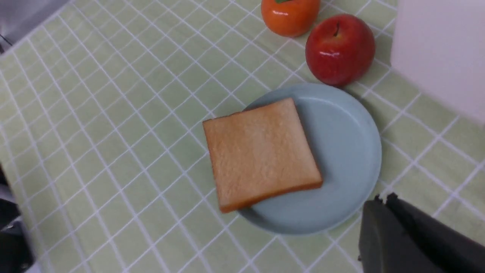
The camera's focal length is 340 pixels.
The true width of the plated slice located at (259, 151) is 0.12 m.
From the viewpoint of this photo, the plated slice located at (259, 151) is 0.41 m away.
